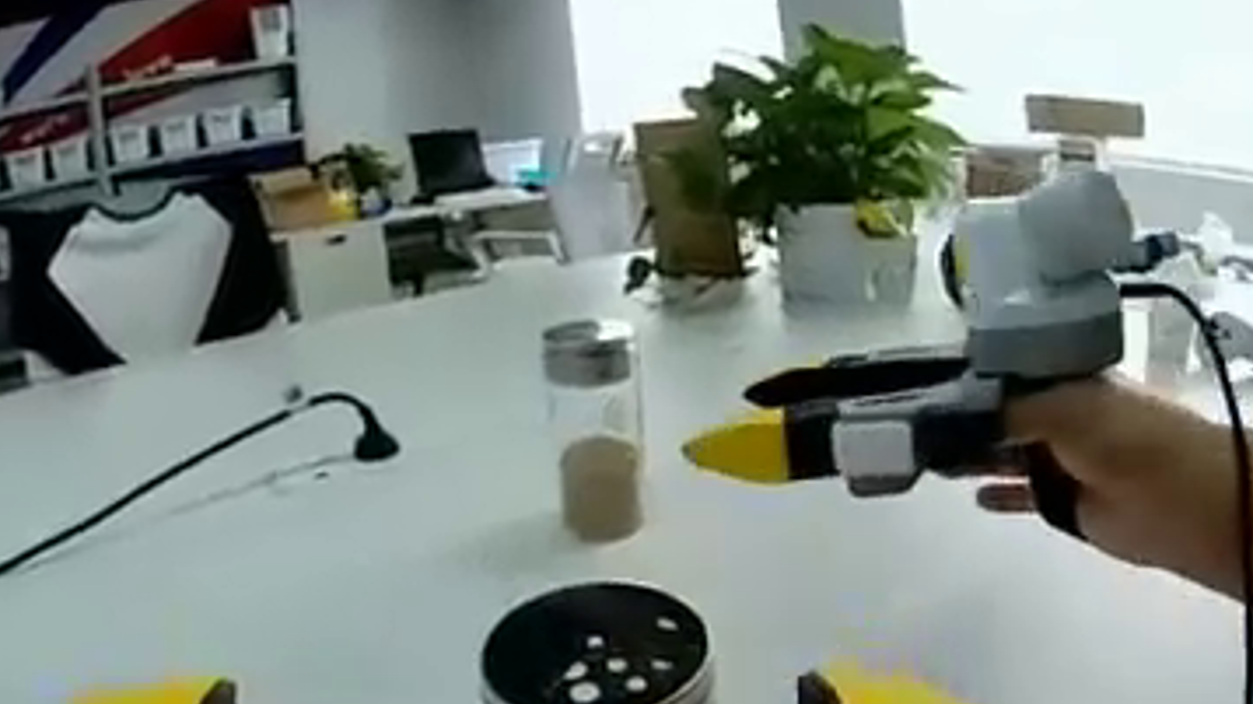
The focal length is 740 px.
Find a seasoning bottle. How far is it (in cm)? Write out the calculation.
Location: (589, 359)
Edge pixels: (554, 435), (641, 425)
Apparent span = sqrt((641 - 554)^2 + (435 - 425)^2) = 88 px
Actual span ≈ 5.1 cm
Distance = focal length * actual span / apparent span = 740 * 5.1 / 88 = 42.9 cm
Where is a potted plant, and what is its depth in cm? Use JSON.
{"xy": [838, 155], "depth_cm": 82.9}
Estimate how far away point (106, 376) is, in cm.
94.6
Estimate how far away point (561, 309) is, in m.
1.016
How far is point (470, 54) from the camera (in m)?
5.340
